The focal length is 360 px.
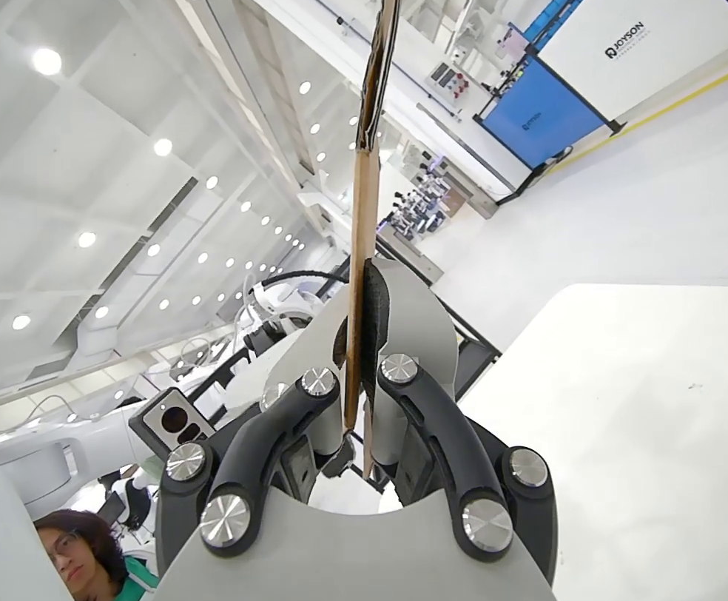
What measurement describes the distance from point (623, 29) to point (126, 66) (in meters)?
4.241

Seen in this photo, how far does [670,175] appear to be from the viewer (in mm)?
1895

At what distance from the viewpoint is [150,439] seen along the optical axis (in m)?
0.242

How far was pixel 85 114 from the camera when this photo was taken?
123.53 inches

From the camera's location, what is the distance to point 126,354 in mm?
5842

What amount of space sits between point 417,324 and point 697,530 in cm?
34.7

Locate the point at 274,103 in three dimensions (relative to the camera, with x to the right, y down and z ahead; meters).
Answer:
(-1.419, -2.834, 5.001)

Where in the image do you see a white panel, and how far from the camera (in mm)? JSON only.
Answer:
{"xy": [627, 46], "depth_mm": 2344}

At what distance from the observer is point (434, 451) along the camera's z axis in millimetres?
74

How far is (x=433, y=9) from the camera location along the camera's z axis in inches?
193.68

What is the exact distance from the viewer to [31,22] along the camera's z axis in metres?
2.323

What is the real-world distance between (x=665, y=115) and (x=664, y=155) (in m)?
0.566

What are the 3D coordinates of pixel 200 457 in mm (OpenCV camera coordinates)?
(-36, 34, 76)

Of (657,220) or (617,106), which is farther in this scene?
(617,106)

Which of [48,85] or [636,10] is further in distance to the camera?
[48,85]

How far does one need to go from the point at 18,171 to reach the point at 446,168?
4.540 m

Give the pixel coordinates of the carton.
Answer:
(362, 224)

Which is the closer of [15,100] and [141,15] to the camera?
[15,100]

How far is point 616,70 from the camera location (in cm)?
255.4
